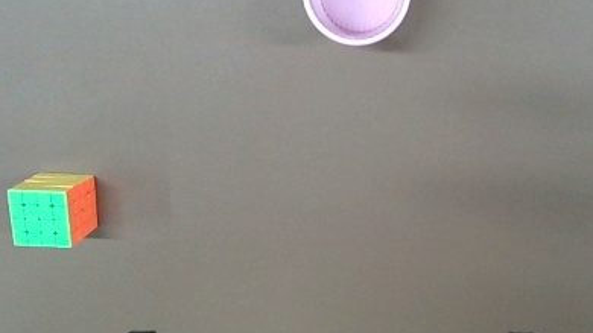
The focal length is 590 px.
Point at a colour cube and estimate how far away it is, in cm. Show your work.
Location: (52, 206)
Opposite edges: (52, 174), (52, 247)
Size in the image = 247 - 174 = 73 px
Real size ~ 7.6 cm
Distance from the camera = focal length * real size / size in the image = 590 * 7.6 / 73 = 61.4 cm
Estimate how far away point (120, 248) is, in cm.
65.0
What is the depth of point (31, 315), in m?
0.67
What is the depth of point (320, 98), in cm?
60.6
